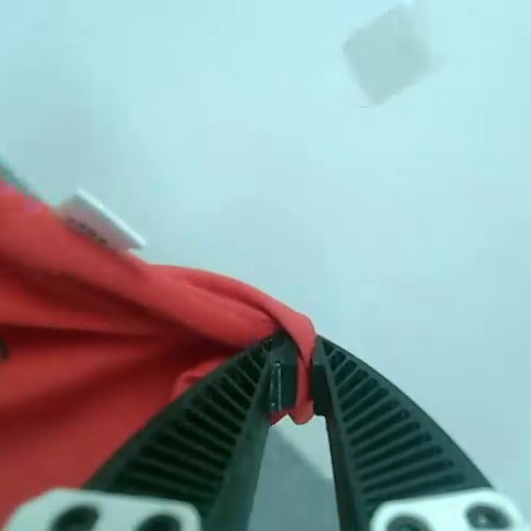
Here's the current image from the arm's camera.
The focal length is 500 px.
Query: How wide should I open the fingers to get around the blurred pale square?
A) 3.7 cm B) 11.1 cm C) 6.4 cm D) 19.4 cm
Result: C
